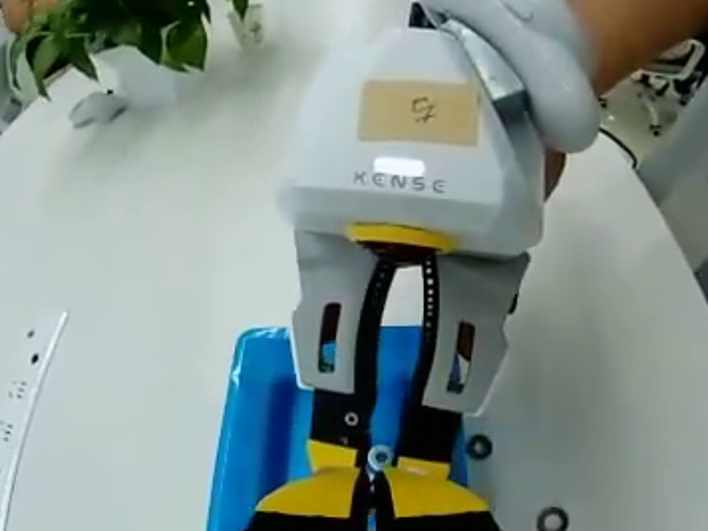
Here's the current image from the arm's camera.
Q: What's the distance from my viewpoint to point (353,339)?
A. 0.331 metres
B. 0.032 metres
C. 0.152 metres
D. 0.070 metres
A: C
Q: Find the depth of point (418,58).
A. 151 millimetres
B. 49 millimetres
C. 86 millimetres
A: C
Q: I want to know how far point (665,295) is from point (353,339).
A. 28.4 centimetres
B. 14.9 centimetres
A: A
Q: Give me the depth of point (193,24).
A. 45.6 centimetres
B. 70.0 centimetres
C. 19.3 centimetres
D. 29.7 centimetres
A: A
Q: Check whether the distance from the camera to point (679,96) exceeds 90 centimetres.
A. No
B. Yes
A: B
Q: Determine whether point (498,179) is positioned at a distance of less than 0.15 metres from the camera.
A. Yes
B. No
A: A
